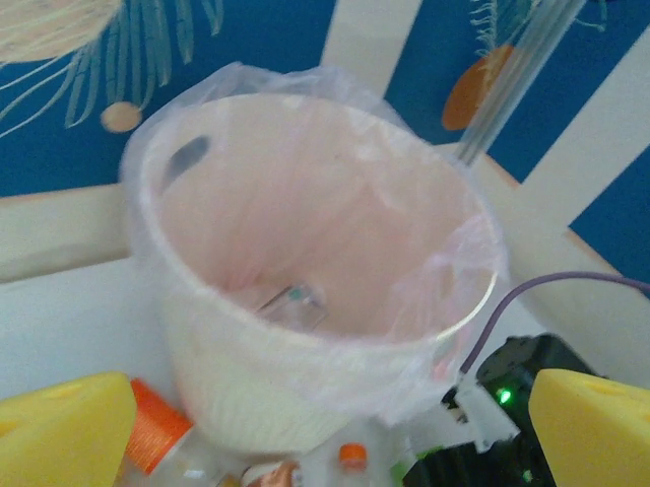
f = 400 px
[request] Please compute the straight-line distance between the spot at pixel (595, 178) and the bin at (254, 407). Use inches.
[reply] 24.9 in.
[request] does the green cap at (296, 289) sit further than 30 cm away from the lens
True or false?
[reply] True.
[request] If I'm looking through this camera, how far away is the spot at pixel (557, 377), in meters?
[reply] 0.084 m.
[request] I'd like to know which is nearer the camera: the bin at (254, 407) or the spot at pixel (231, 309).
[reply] The spot at pixel (231, 309).
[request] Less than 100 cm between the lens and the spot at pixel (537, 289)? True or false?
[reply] True.
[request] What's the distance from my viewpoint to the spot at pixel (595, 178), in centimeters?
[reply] 63.0 cm.
